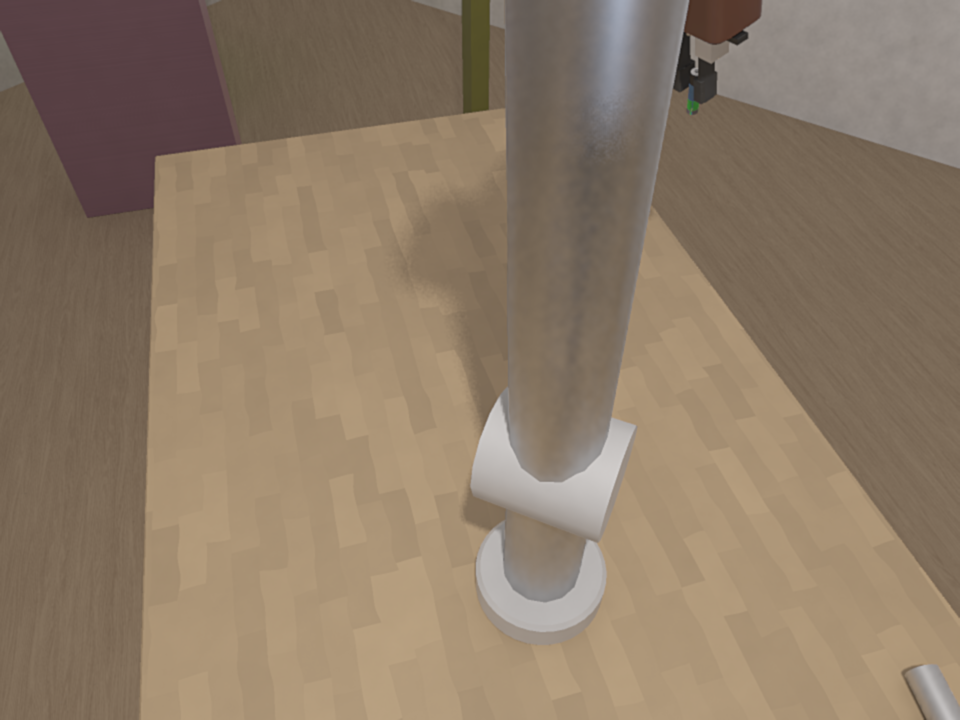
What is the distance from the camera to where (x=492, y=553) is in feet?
2.185

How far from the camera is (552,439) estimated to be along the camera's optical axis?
1.503 feet

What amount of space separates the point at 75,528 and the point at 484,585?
1.170 metres

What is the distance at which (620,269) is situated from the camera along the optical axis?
1.148 feet

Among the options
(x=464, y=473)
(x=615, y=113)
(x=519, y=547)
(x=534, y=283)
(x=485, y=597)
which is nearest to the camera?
(x=615, y=113)

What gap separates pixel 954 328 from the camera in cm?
187.8

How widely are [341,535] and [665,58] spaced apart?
56.3cm

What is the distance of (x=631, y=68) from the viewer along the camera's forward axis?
0.265 metres

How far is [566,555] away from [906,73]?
2370 millimetres

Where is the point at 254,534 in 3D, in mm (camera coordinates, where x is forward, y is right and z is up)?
(718, -217, -168)

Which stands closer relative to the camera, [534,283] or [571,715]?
[534,283]

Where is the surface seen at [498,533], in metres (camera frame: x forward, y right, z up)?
(0.680, 0.017, -0.158)

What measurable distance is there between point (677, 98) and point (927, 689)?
243.3 centimetres

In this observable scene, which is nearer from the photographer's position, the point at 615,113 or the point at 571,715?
the point at 615,113

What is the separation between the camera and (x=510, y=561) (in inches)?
24.35

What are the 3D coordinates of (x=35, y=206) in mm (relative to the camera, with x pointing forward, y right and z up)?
(2219, -1323, 457)

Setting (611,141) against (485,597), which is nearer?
(611,141)

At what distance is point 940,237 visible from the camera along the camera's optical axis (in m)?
2.132

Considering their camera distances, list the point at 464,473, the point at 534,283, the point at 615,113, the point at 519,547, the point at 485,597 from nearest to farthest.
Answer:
the point at 615,113 < the point at 534,283 < the point at 519,547 < the point at 485,597 < the point at 464,473

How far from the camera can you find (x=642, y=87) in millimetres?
272

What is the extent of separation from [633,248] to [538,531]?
0.276 m

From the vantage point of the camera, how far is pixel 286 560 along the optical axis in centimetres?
69.9

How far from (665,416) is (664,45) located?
59.6cm
